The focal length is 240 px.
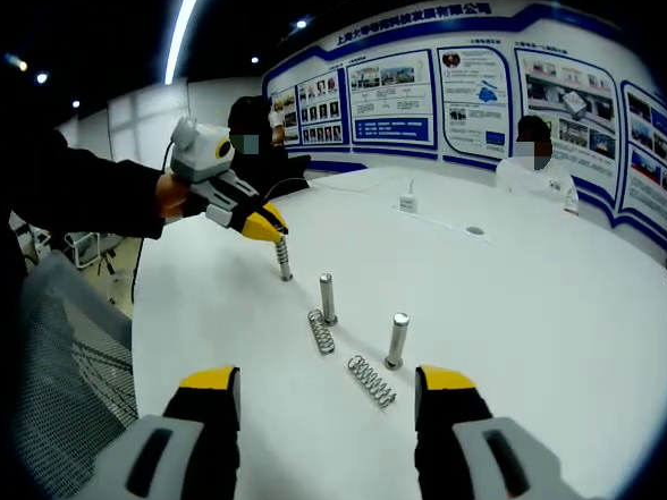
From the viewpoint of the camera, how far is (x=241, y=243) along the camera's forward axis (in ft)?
1.472

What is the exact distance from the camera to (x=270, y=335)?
232 millimetres

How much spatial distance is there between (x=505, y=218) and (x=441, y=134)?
182.7 cm

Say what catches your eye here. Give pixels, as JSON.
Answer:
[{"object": "dark sleeve", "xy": [98, 193]}]

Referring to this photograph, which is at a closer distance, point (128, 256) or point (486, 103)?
point (486, 103)

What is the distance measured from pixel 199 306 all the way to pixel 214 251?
6.89 inches

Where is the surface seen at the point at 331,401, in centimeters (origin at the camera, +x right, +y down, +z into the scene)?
(-0.1, 12.0, 16.2)

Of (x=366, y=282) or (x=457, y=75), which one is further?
(x=457, y=75)

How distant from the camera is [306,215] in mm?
556

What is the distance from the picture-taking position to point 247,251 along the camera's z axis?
1.352ft

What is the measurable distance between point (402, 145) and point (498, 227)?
2191 mm

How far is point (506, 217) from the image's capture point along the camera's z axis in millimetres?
504

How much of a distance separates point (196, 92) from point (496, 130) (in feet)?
15.672

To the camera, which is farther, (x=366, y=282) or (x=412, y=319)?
(x=366, y=282)

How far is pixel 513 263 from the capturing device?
12.39 inches

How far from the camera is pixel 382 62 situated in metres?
1.970

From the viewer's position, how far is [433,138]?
6.544 ft

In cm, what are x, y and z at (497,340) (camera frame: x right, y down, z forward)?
(17.1, 9.2, 19.3)
